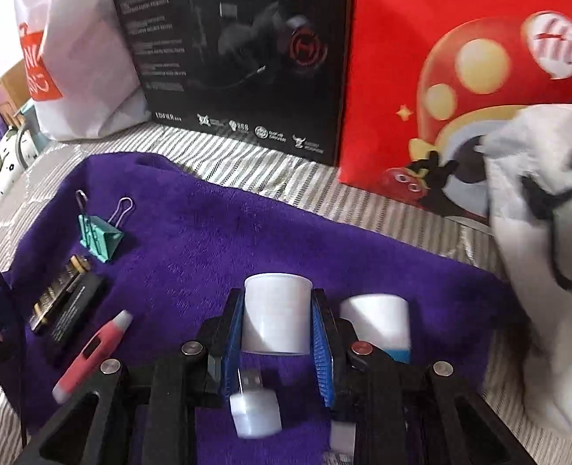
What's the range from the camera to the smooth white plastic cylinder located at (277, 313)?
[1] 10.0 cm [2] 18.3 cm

1

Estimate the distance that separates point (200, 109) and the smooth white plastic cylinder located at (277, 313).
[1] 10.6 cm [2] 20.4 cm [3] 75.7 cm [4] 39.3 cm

2

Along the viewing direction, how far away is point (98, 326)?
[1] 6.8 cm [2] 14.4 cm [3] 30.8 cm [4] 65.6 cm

2

